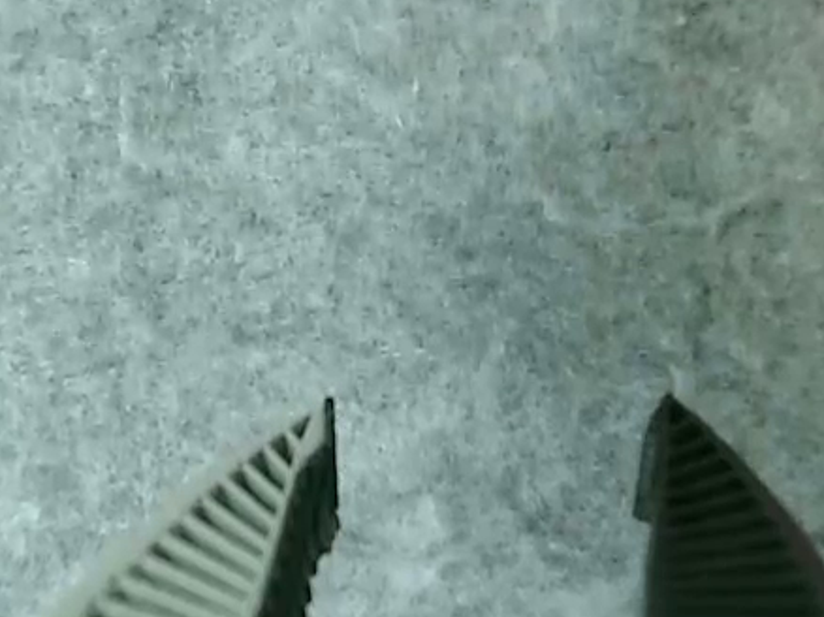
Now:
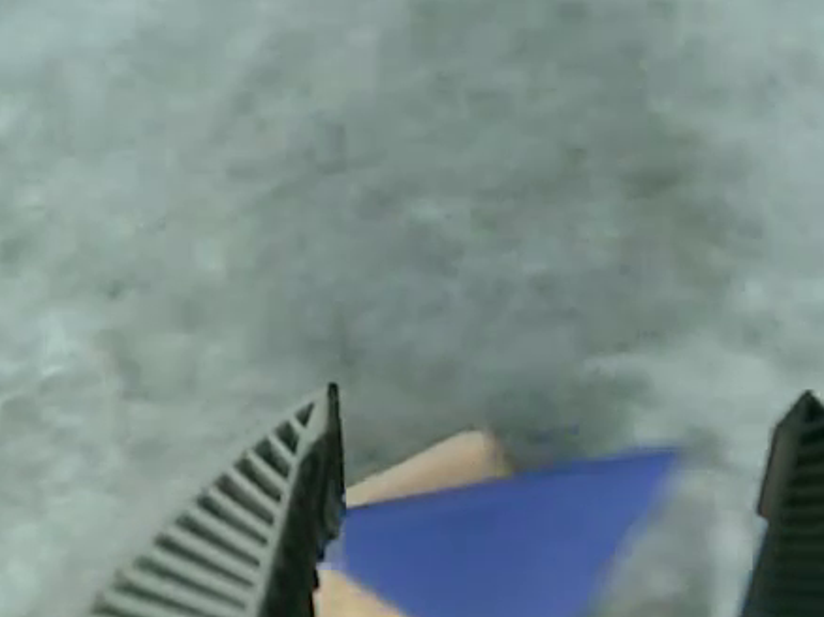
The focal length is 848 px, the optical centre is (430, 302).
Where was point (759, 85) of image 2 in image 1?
out of view
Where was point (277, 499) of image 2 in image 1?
on the gripper
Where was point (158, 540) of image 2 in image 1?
on the gripper
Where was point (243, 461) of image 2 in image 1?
on the gripper
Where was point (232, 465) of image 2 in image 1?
on the gripper
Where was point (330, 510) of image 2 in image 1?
on the gripper
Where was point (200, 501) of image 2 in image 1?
on the gripper
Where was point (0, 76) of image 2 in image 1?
out of view
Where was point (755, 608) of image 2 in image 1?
on the gripper
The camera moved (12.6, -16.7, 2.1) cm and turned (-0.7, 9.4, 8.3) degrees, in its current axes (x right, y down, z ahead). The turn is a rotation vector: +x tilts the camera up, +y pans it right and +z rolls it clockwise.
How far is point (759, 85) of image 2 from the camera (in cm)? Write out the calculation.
In image 1: out of view, so can't triangulate
Depth by eye ≈ 14.0 cm
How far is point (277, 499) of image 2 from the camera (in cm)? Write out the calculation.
In image 1: it moves with the camera, so can't triangulate
Depth by eye ≈ 10.1 cm
